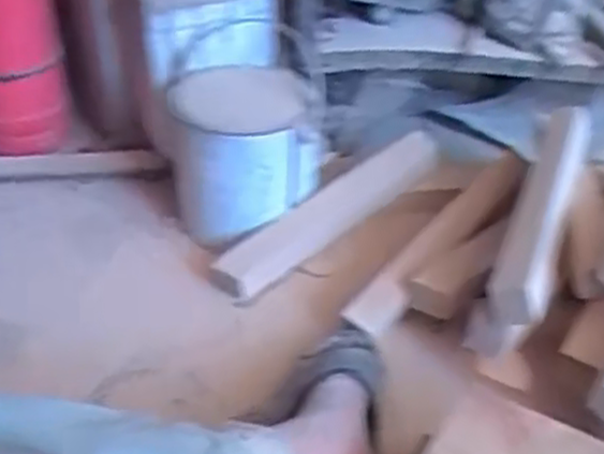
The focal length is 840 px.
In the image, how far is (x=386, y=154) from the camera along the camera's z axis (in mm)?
1105

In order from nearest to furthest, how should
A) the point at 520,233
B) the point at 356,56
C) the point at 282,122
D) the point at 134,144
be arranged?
the point at 520,233, the point at 282,122, the point at 356,56, the point at 134,144

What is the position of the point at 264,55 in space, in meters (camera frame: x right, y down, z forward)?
(-0.047, -0.220, 1.095)

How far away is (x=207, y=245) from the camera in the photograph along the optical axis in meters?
1.115

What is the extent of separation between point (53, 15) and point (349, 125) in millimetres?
445

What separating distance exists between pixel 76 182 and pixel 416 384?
57.8cm

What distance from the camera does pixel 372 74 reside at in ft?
3.698

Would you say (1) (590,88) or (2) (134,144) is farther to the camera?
(2) (134,144)

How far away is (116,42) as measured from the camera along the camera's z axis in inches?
49.85

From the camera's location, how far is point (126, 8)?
3.856ft

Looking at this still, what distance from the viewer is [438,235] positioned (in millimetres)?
986

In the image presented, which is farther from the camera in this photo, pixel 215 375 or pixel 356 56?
pixel 356 56

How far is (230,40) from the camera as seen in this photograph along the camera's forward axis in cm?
106.3

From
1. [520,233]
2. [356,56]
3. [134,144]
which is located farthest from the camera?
[134,144]

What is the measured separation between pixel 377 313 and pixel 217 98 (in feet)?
1.086

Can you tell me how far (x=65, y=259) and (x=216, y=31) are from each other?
13.85 inches

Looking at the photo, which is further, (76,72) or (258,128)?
(76,72)

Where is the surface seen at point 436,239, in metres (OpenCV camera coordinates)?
(0.157, 0.015, 0.977)

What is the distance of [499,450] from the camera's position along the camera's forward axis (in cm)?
69.7

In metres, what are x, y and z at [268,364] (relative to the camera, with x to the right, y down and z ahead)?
(-0.036, 0.149, 0.914)

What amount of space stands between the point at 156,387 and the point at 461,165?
484mm

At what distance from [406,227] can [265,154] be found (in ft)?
0.667

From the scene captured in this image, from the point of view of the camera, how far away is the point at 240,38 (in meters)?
1.059
